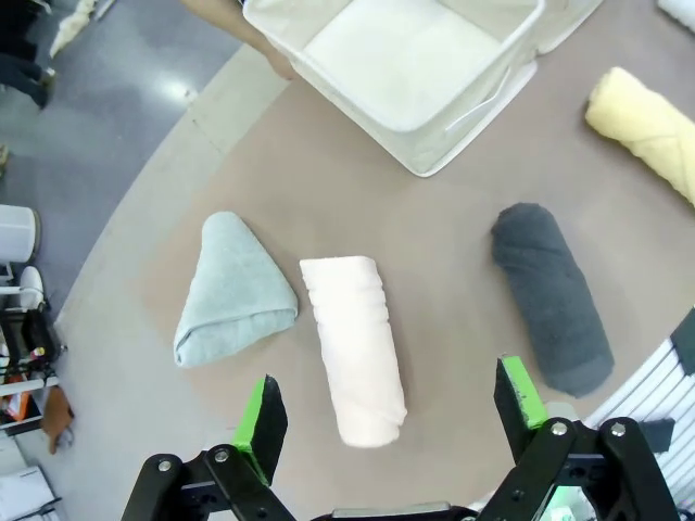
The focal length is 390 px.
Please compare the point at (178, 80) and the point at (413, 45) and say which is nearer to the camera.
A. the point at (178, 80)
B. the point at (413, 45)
B
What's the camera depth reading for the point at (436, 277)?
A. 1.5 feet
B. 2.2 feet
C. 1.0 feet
A
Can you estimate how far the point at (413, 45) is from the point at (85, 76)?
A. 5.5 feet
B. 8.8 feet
B
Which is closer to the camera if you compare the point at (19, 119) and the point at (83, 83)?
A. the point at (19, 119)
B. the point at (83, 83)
B
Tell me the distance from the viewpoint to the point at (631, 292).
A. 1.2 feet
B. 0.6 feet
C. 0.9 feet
A
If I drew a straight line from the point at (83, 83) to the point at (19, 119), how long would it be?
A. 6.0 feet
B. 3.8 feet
B
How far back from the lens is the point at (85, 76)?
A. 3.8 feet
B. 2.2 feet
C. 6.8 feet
C
